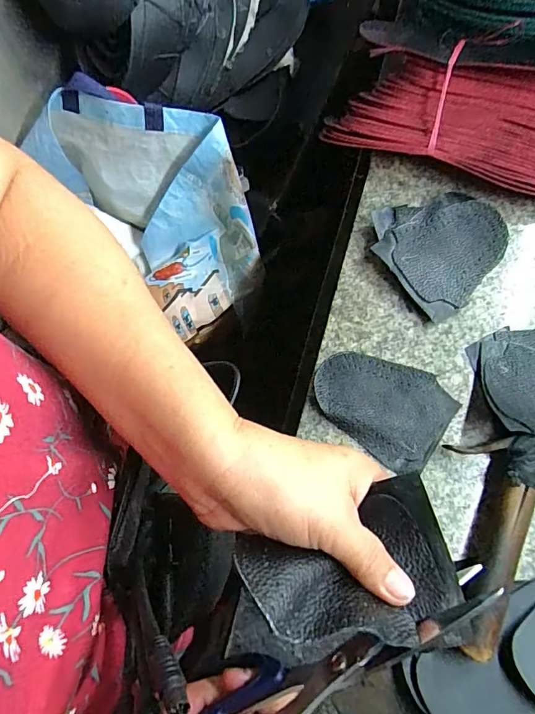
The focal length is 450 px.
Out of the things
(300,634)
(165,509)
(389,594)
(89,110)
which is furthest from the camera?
(89,110)

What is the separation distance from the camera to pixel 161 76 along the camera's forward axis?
2.105 feet

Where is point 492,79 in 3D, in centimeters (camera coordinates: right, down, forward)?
(20.8, -25.7, 41.9)

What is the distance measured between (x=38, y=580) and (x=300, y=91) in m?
0.842

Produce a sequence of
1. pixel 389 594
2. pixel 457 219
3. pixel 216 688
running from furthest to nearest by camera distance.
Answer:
1. pixel 457 219
2. pixel 216 688
3. pixel 389 594

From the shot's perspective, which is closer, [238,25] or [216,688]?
[216,688]

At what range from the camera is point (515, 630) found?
371 millimetres

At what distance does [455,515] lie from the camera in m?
0.393

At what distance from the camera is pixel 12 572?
0.666 ft

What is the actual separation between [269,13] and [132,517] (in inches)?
30.98

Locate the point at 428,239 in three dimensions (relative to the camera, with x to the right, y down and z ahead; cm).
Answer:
(15.8, -11.5, 44.5)

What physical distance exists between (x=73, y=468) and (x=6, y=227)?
0.134m

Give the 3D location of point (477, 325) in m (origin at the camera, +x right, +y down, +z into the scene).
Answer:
(0.202, -0.030, 0.437)

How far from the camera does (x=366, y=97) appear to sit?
1.503 feet

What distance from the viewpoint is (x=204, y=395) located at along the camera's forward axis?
22.7 cm

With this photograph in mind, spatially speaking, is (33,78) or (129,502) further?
(33,78)

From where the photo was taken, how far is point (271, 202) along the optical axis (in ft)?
2.169

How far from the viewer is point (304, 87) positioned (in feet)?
2.639

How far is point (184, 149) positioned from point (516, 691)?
675 millimetres

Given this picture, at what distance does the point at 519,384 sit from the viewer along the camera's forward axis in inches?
16.42

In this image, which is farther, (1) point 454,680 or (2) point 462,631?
(1) point 454,680

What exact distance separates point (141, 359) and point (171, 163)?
1.579ft

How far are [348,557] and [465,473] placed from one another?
233mm
